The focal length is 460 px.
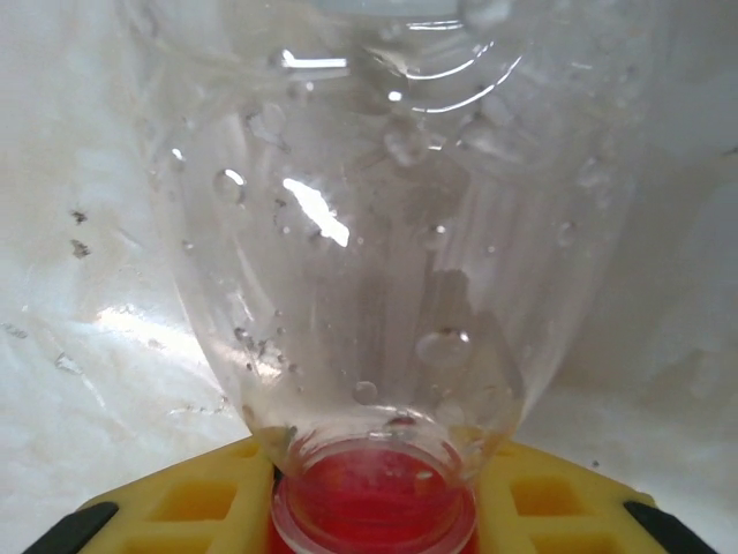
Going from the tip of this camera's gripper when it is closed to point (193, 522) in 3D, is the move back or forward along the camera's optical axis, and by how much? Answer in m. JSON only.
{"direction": "back", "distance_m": 0.034}

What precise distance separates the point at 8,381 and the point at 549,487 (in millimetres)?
135

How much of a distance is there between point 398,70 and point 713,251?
0.082 metres

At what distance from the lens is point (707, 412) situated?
11.0 centimetres

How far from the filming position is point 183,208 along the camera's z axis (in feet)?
0.355

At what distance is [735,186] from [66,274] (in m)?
0.159

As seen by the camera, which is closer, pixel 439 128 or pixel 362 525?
pixel 362 525

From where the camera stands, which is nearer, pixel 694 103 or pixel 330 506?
pixel 330 506

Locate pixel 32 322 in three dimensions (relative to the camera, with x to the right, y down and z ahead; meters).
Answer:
(-0.088, 0.011, 0.117)

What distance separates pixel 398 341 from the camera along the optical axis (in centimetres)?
11.3

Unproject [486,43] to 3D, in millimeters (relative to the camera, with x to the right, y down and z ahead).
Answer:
(25, -51, 96)

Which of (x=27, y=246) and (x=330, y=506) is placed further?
(x=27, y=246)

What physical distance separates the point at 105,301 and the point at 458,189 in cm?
9.2

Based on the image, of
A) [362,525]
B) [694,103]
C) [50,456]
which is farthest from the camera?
[50,456]

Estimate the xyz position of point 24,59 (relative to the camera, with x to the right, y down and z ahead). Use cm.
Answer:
(-7.9, -5.1, 10.3)

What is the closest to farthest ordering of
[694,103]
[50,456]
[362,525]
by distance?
[362,525], [694,103], [50,456]

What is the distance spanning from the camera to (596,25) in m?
0.094

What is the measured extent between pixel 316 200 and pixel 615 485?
0.080 meters

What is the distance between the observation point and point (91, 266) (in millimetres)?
113

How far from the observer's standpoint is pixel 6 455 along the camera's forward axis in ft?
0.413

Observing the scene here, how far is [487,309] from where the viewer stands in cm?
11.0

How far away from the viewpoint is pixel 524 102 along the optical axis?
98 millimetres

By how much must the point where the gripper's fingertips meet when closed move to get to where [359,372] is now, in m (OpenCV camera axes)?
(-0.003, -0.012, 0.022)

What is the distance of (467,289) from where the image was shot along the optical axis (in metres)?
0.109

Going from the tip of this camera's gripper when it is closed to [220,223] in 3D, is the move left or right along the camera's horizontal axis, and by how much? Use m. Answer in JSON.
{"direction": "left", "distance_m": 0.036}

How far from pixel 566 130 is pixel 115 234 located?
0.108 metres

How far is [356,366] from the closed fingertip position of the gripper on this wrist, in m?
0.026
